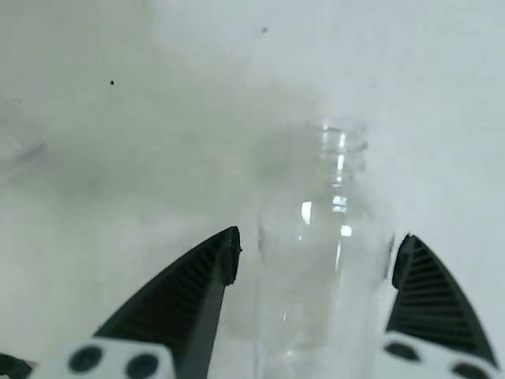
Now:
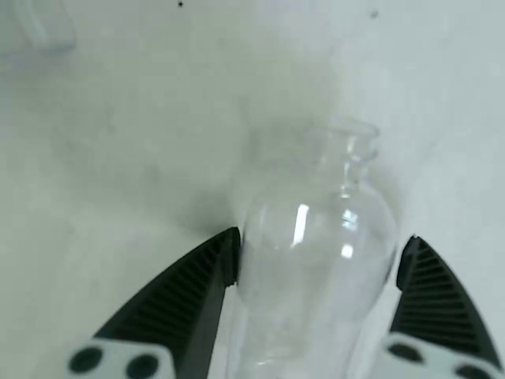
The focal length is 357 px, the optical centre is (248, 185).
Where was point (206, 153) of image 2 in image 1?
[182, 184]
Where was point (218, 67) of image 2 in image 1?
[161, 113]
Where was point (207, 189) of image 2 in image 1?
[196, 212]
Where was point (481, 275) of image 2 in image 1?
[489, 209]
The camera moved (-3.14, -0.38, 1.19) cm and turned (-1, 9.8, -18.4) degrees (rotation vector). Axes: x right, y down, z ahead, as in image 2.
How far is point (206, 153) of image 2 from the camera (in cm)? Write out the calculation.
In image 1: (182, 184)
Lens distortion: small
Corrected for the turn = (182, 184) rotated by (1, -9.8, 18.4) degrees = (122, 146)
Disparity in x = 122 − 206 = -84 px
Pixels from centre = 122 − 248 = -126 px
Depth = (focal length × move right − pixels from centre × move ahead) / disparity = (357 × (-3.14) − (-126) × 1.19) / (-84) = (-1120.98 − (-149.94)) / (-84) = -971.04 / (-84) = 11.6 cm
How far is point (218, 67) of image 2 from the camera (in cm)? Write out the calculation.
In image 1: (161, 113)
Lens distortion: small
Corrected for the turn = (161, 113) rotated by (1, -9.8, 18.4) degrees = (124, 67)
Disparity in x = 124 − 218 = -94 px
Pixels from centre = 124 − 248 = -124 px
Depth = (focal length × move right − pixels from centre × move ahead) / disparity = (357 × (-3.14) − (-124) × 1.19) / (-94) = (-1120.98 − (-147.56)) / (-94) = -973.42 / (-94) = 10.4 cm
